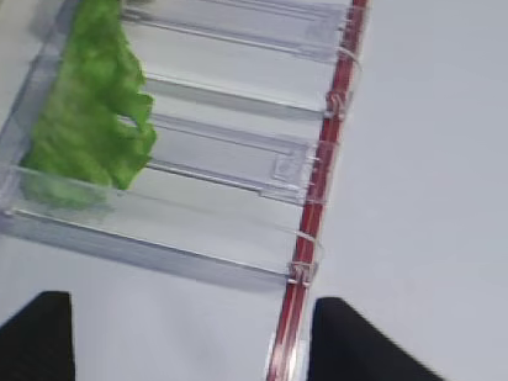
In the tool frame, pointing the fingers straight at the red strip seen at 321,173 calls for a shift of 70 mm to the right and 42 mm down.
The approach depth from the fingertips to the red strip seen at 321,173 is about 215 mm.
